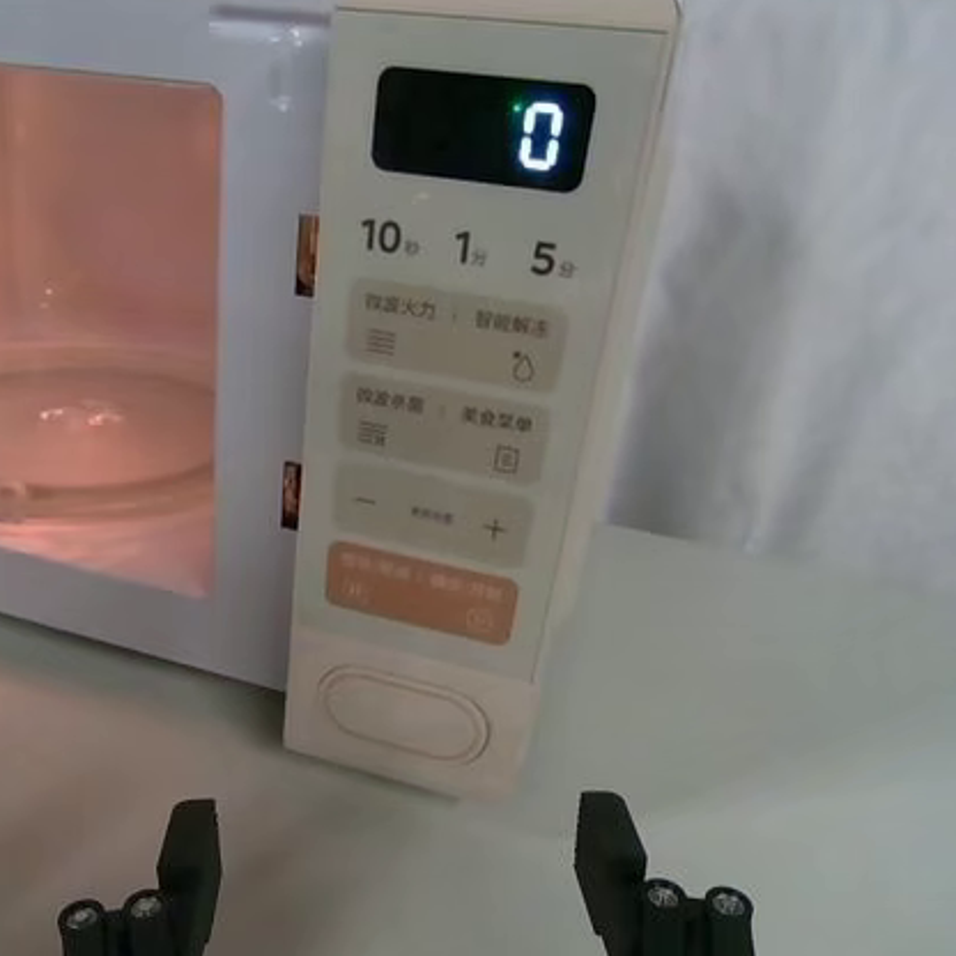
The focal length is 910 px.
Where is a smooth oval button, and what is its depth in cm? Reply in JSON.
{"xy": [414, 718], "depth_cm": 29.1}
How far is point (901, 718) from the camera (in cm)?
38.6
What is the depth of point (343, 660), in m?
0.290
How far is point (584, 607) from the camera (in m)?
0.443
